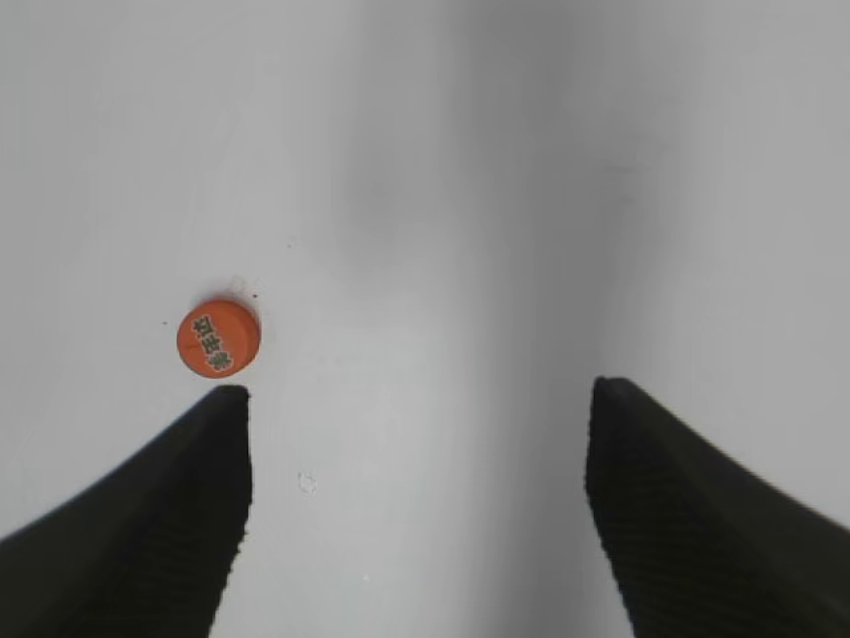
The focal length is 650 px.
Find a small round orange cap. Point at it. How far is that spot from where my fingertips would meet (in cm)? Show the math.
Where the fingertips would meet: pixel (421, 430), depth ≈ 12.1 cm
Small round orange cap: pixel (219, 332), depth ≈ 24.7 cm
Ahead = object depth - fingertip depth = 24.7 - 12.1 = 12.6 cm
Right of the fingertips ≈ -7.8 cm
Down from the fingertips ≈ -1.1 cm
Straight-line distance = sqrt(ahead^2 + right^2 + down^2) = sqrt(12.6^2 + (-7.8)^2 + (-1.1)^2) = 14.9 cm
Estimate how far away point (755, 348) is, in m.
0.252
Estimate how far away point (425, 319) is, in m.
0.255
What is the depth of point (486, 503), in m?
0.265
